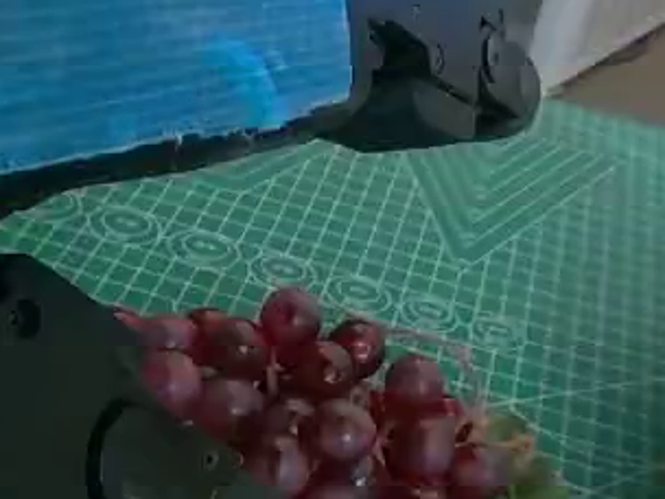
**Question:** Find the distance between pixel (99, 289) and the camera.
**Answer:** 30.8 cm

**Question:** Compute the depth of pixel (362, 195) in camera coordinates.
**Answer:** 37.2 cm

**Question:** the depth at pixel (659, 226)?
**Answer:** 38.6 cm

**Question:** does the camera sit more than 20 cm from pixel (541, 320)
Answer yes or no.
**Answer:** Yes

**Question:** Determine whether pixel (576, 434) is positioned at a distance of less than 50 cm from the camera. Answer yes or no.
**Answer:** Yes

